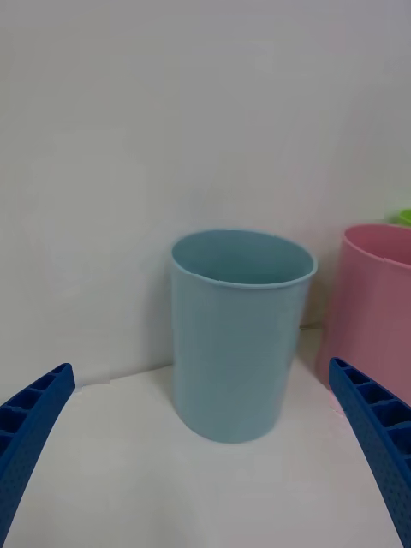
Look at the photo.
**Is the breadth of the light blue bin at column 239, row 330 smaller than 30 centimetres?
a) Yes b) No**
a

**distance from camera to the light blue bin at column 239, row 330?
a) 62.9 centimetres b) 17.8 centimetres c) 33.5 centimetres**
c

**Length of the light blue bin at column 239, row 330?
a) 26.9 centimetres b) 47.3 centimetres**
a

